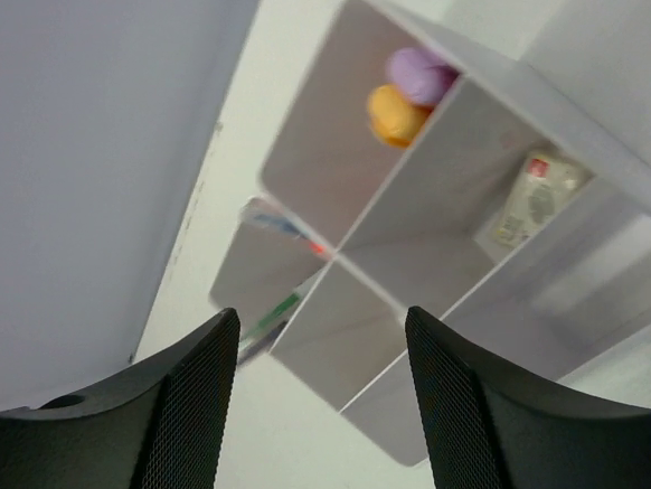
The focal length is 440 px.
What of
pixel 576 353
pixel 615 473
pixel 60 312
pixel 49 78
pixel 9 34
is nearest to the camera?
pixel 615 473

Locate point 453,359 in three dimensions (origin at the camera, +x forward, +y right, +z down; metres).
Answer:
(0.096, 0.028, 0.025)

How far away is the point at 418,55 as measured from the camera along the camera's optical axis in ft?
0.518

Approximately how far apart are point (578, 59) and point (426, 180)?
114 millimetres

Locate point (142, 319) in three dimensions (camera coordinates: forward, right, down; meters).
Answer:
(0.826, -0.345, 0.142)

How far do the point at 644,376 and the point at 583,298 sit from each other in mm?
47

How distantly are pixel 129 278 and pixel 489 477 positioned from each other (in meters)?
0.730

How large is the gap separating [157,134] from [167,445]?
1.636 feet

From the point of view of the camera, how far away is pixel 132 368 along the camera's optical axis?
0.093 meters

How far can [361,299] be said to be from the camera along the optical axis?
0.268 m

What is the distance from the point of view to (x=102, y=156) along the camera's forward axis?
504 millimetres

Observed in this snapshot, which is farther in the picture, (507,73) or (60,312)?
(60,312)

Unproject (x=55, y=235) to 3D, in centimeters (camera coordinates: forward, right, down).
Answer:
(56.2, -34.7, -1.2)

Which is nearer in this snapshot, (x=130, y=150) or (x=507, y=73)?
(x=507, y=73)

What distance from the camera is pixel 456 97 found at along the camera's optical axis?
6.08 inches

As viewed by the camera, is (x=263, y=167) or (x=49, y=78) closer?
(x=263, y=167)

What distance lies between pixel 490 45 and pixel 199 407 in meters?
0.254

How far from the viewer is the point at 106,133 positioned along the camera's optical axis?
48.4 centimetres

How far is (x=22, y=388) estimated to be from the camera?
818 mm

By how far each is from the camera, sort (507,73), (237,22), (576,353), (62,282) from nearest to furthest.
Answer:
(507,73)
(576,353)
(237,22)
(62,282)

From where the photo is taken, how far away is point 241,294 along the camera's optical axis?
0.276 meters

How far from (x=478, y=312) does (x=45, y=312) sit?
689 millimetres

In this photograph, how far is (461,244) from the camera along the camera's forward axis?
0.864ft
